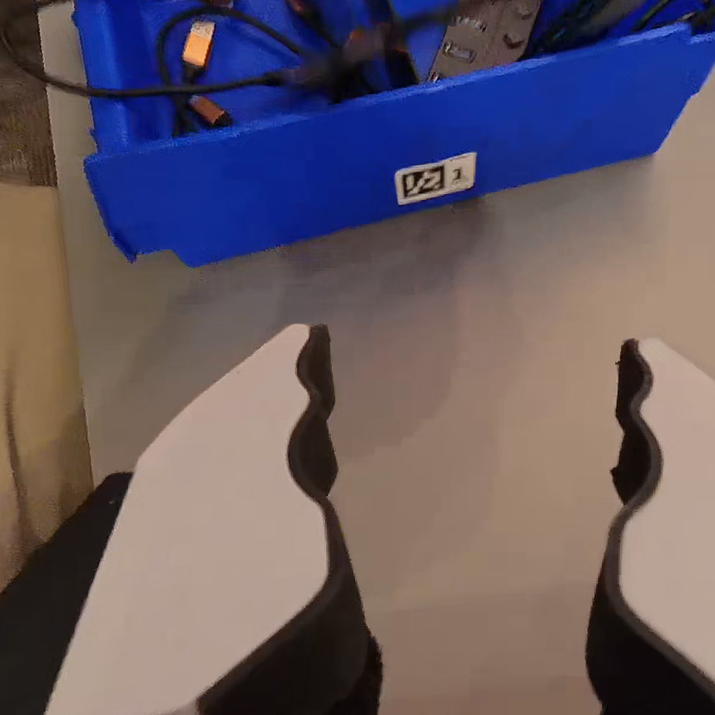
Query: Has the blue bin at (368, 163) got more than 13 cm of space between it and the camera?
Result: Yes
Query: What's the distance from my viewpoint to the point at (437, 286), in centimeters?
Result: Roughly 34.8 cm
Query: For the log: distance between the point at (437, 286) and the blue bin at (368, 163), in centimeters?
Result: Roughly 7.3 cm
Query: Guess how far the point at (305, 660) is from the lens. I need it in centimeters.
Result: Roughly 6.9 cm
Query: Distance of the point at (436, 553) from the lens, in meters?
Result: Roughly 0.297 m
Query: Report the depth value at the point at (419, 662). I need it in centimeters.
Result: Roughly 28.1 cm
